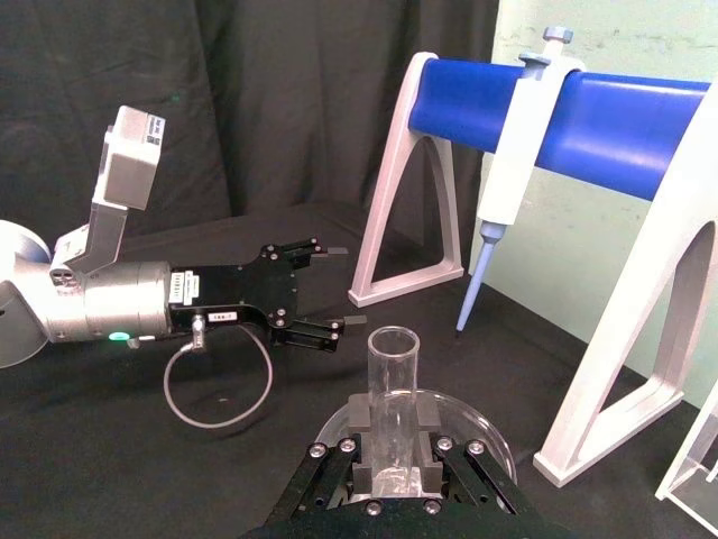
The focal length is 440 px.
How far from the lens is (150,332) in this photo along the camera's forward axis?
0.33 m

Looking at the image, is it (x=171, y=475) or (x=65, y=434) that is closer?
(x=171, y=475)

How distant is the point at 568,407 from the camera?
0.32 meters

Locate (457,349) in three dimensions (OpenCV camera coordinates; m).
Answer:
(0.105, 0.084, 0.470)

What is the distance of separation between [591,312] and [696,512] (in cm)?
53.1

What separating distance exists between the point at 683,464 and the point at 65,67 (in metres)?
0.77

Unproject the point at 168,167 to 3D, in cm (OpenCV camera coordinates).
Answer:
(-29.5, -16.0, 68.5)

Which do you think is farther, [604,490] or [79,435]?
[79,435]

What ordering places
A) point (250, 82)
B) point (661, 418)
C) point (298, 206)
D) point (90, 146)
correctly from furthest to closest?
point (298, 206) > point (250, 82) > point (90, 146) > point (661, 418)

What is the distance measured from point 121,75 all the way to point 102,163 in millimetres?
455

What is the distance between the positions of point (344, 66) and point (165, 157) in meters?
0.33

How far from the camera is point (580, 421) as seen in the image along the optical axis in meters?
0.31

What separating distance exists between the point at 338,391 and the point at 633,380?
28.7 centimetres

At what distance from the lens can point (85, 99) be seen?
0.59 meters

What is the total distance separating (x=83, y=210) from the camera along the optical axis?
66.2 cm

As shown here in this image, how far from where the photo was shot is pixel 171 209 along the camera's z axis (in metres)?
0.72

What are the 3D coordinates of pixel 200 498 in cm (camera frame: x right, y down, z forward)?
(-11.4, 16.5, 31.7)

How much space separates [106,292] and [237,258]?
0.34 meters

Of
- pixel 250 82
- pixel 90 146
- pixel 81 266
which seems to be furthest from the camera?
pixel 250 82

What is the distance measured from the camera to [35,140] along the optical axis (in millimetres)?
590

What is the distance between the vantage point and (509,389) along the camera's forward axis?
419 millimetres

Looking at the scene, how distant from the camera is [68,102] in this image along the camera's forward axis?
0.59 m
